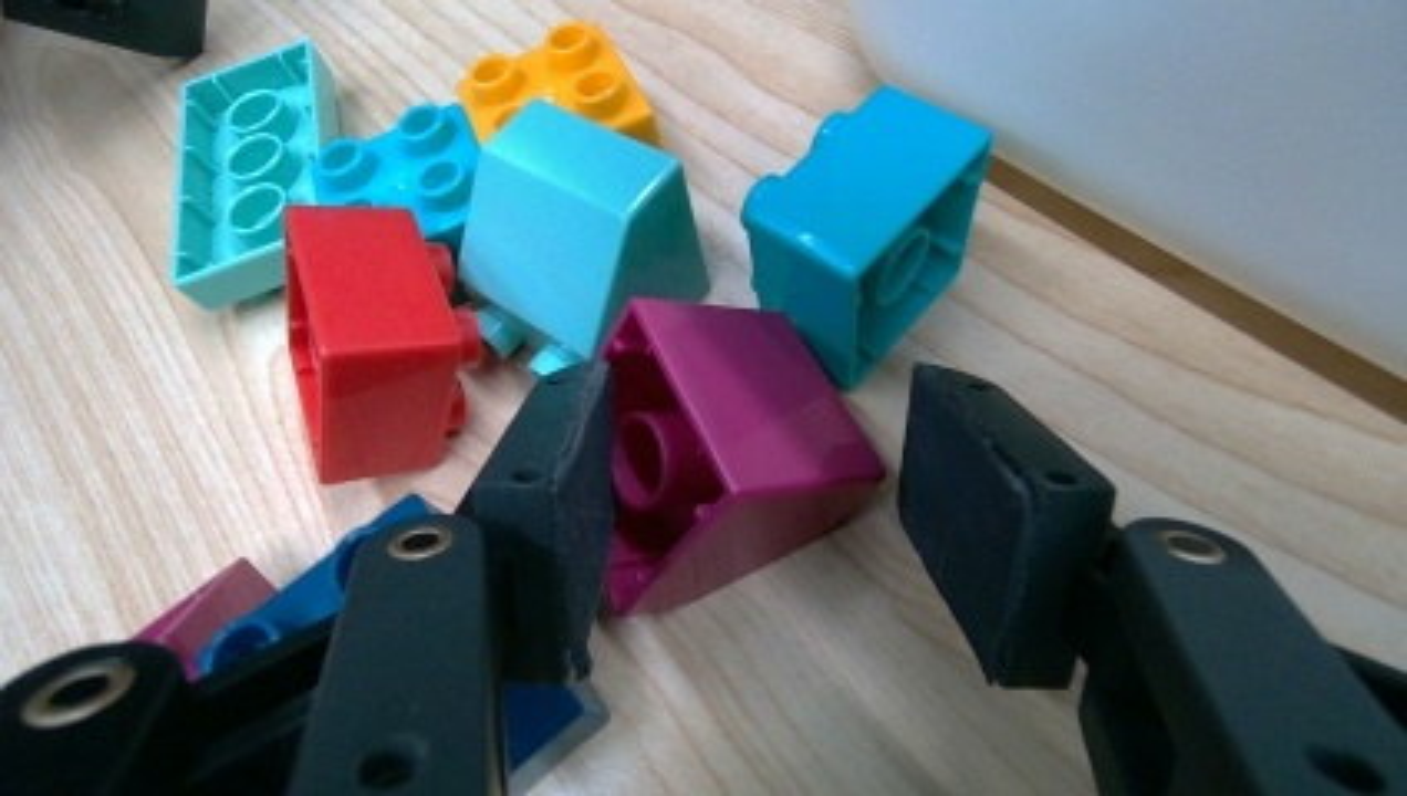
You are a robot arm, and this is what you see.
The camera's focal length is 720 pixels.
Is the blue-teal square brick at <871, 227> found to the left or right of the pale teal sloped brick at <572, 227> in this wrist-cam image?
right
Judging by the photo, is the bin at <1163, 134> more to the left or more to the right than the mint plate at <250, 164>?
right
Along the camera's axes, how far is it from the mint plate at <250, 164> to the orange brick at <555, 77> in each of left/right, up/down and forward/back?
right by 0.071 m, then up by 0.010 m, then back by 0.020 m
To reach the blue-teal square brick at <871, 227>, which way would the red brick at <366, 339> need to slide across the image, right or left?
right
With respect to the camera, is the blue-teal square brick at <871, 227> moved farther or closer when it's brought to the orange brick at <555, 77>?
farther
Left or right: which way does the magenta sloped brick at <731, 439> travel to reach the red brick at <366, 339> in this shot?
left
